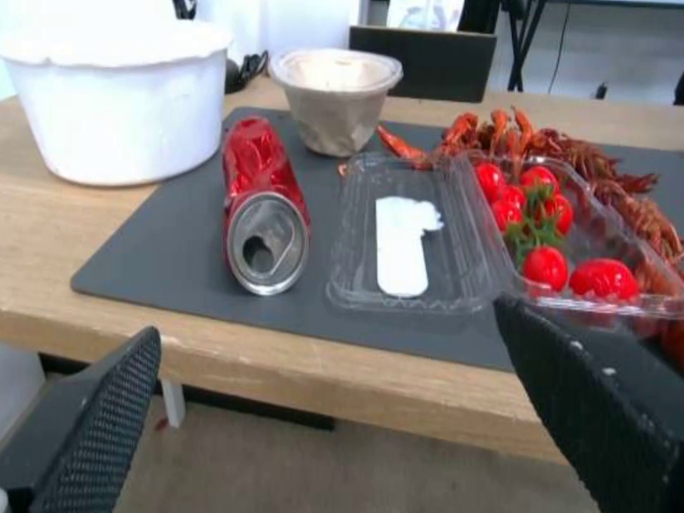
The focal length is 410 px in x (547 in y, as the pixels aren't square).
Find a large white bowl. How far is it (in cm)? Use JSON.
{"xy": [124, 106], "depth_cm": 35.2}
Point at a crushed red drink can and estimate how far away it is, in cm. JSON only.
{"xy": [267, 221], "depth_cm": 26.0}
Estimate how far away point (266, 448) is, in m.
1.126
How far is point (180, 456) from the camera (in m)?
1.103
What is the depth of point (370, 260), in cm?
30.3
